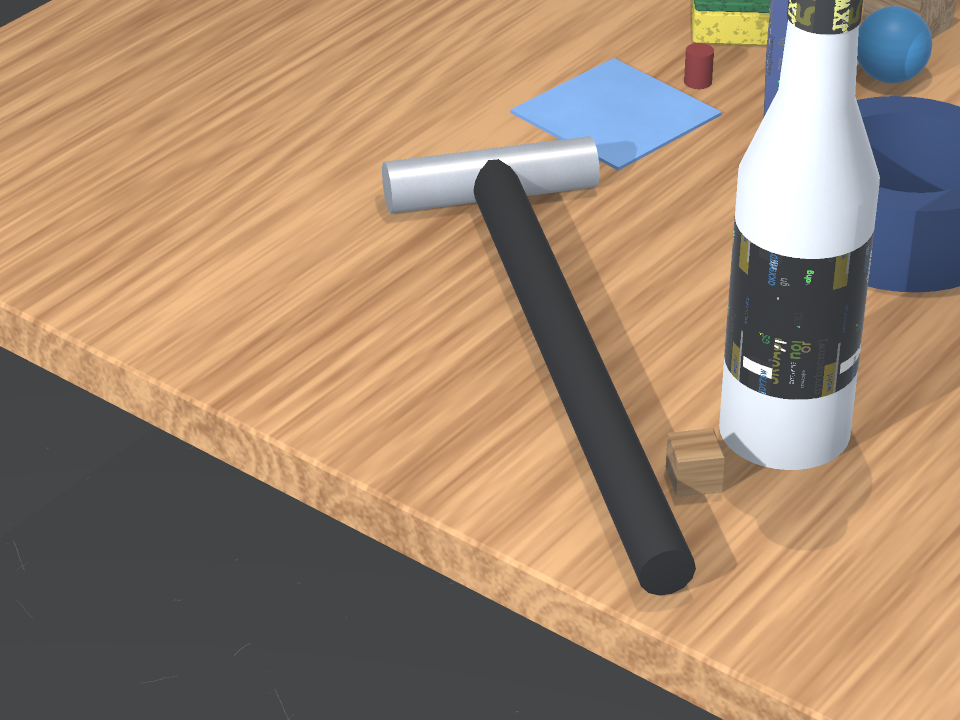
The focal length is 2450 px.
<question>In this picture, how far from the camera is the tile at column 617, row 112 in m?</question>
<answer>~1.35 m</answer>
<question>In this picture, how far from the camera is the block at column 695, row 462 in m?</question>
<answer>~1.08 m</answer>
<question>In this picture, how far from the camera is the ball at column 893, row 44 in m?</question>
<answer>~1.35 m</answer>
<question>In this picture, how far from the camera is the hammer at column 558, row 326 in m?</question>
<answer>~1.15 m</answer>
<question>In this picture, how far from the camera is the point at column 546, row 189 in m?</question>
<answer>~1.27 m</answer>
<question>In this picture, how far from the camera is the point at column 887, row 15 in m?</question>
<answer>~1.35 m</answer>
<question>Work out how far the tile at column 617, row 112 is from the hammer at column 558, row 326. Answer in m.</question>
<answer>~0.24 m</answer>
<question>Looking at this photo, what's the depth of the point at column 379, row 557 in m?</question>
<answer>~2.15 m</answer>
